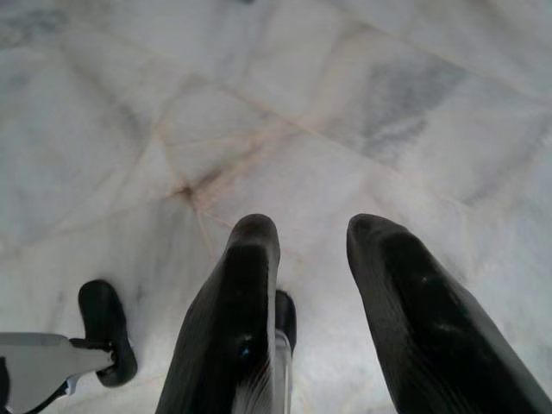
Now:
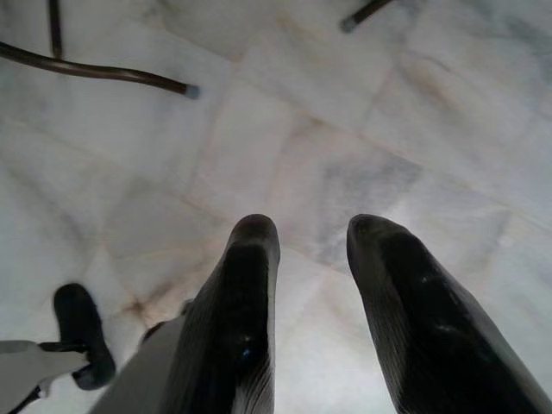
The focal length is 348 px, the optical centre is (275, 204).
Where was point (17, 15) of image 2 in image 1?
out of view
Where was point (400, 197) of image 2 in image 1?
[444, 97]
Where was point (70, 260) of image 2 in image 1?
[126, 147]
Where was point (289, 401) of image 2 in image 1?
[330, 284]
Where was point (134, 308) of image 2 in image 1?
[184, 192]
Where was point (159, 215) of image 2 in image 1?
[212, 108]
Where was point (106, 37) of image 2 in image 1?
out of view
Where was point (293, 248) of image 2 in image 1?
[338, 141]
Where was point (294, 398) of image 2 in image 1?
[335, 281]
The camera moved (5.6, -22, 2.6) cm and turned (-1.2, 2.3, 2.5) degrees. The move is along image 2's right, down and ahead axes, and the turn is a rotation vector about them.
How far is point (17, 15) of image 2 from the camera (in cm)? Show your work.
Same point in image 1: out of view, so can't triangulate
Estimated depth ≈ 82.1 cm
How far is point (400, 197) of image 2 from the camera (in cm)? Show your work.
Same point in image 1: (444, 97)
Lens distortion: small
With the camera's turn undone = (444, 97) rotated by (1.2, -2.3, -2.5) degrees = (423, 84)
Parallax in y = 84 - 197 = -113 px
Pixels from centre = 84 - 204 = -120 px
Depth = (focal length · move down - pixels from centre · move ahead) / parallax = (348 · (-22) - (-120) · 2.6) / (-113) = (-7656 - (-312)) / (-113) = -7344 / (-113) = 65.0 cm
